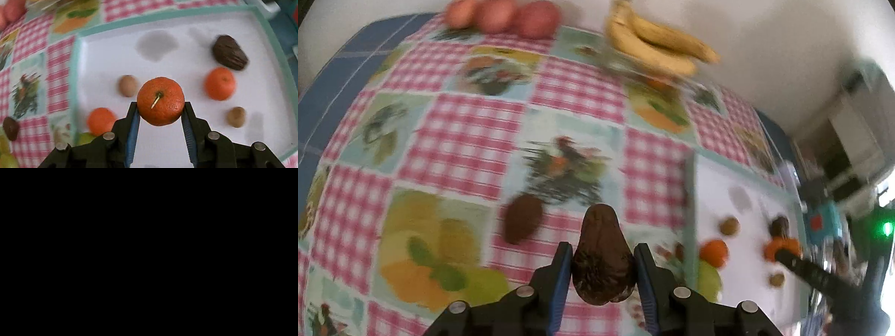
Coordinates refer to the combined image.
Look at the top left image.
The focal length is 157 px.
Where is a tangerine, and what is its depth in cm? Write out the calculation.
Location: (161, 104)
Opposite edges: (137, 107), (184, 95)
Apparent size = sqrt((184 - 137)**2 + (107 - 95)**2) = 49 px
Actual size ~ 3.3 cm
Depth = focal length * actual size / apparent size = 157 * 3.3 / 49 = 10.6 cm
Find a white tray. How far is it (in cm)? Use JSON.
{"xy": [258, 104], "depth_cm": 17.6}
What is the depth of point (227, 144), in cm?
6.8
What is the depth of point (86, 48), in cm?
22.2
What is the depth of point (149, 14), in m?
0.207
